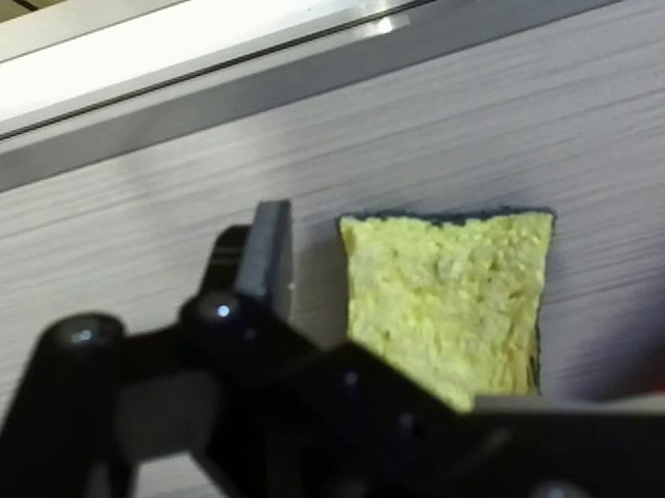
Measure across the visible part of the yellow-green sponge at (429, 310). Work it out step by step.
Real size: about 4.6 cm
Edges: (347, 313), (540, 307)
Size in the image = sqrt((540 - 347)^2 + (313 - 307)^2) = 193 px
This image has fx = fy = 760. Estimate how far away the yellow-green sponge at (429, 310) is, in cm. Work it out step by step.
Depth = focal length * real size / size in the image = 760 * 4.6 / 193 = 18.1 cm
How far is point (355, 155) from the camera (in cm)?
19.0
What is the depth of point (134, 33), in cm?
67.5
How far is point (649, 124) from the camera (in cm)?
18.6
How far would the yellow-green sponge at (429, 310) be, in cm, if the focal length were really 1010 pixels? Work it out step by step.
Depth = focal length * real size / size in the image = 1010 * 4.6 / 193 = 24.1 cm
